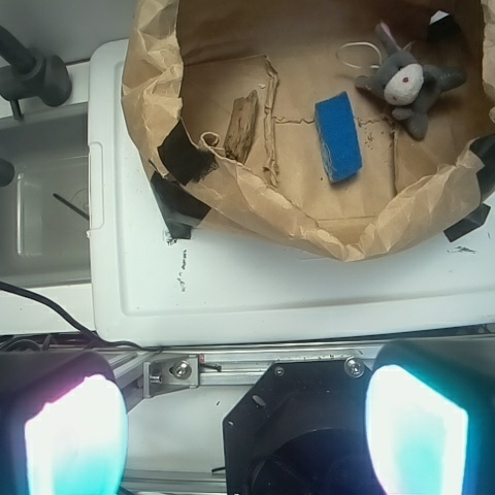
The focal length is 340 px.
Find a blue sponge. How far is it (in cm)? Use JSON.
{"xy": [337, 135], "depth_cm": 27.1}
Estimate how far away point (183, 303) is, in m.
0.292
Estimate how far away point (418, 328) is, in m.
0.269
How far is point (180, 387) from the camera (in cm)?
27.7
